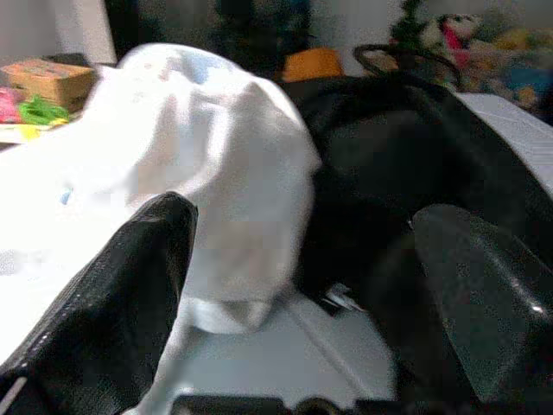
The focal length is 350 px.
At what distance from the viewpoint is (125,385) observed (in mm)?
65

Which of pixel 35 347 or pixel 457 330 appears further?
pixel 457 330

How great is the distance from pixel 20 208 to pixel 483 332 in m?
0.352

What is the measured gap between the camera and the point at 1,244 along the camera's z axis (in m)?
0.255

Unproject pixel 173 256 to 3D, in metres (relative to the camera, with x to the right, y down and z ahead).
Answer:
(-0.024, 0.012, 0.079)

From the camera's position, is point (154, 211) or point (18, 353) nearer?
point (18, 353)

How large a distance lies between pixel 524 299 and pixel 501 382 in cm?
1.8

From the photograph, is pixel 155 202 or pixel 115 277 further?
pixel 155 202

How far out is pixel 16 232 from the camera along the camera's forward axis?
270 millimetres

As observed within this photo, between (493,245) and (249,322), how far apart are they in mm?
140

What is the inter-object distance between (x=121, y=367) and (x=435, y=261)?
7.6cm

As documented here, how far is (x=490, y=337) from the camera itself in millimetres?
70

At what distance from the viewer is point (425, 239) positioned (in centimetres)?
9.5

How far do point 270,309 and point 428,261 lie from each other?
124 mm

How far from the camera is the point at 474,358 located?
7.4 cm

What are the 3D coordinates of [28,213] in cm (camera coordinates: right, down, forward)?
(-21.0, 0.8, 29.5)

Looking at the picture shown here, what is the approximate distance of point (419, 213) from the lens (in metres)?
0.099

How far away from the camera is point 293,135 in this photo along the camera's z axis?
0.176m

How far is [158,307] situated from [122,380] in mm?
14

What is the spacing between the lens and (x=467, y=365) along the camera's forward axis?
77mm

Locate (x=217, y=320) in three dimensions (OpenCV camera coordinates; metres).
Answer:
(-0.030, 0.059, 0.176)
